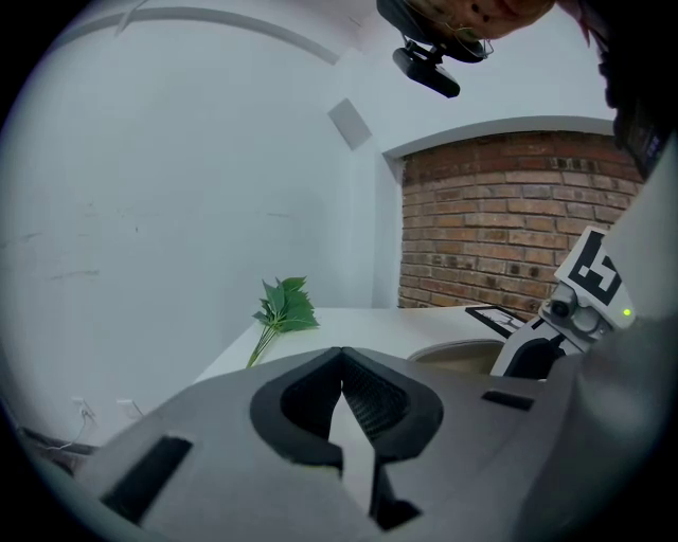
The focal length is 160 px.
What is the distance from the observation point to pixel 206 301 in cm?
42.3

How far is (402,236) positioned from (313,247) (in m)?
0.462

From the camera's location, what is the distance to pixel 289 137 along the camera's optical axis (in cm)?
52.6

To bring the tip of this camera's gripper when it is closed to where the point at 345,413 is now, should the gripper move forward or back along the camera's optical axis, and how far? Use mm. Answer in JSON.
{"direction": "forward", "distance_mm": 46}

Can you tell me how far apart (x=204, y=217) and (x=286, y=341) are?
449 mm

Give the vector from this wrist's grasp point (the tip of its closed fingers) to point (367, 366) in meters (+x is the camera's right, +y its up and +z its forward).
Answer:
(0.007, 0.000, -0.030)

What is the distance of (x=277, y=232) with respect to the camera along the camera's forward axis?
0.557 meters

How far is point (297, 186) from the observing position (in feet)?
1.907

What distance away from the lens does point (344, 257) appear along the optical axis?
0.773m

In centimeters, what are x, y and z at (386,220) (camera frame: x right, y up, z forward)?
(22.0, 23.6, 72.2)

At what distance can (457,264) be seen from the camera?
23.38 inches

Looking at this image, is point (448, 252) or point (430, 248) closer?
point (448, 252)

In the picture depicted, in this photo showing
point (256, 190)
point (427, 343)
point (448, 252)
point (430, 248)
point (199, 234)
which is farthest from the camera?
point (430, 248)

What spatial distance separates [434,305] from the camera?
26.78 inches

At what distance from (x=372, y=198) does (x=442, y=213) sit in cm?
32.3

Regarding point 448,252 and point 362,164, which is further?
point 362,164

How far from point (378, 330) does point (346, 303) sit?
0.462 m

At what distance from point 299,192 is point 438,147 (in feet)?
2.239

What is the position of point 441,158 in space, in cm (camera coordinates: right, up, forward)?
(47.1, 52.2, 57.8)

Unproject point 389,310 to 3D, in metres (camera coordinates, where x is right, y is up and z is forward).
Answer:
(0.156, -0.127, 0.483)

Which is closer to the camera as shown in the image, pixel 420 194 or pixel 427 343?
pixel 427 343

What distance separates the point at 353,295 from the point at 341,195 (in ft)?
1.632

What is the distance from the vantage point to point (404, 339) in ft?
1.045

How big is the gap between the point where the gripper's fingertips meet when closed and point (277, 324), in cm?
25.5

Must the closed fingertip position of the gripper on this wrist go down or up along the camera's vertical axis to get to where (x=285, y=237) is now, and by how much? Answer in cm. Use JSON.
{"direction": "up", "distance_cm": 17.7}

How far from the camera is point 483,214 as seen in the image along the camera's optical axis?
49.0 centimetres

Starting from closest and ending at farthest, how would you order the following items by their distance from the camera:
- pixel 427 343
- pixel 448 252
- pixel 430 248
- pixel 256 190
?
pixel 427 343 < pixel 256 190 < pixel 448 252 < pixel 430 248
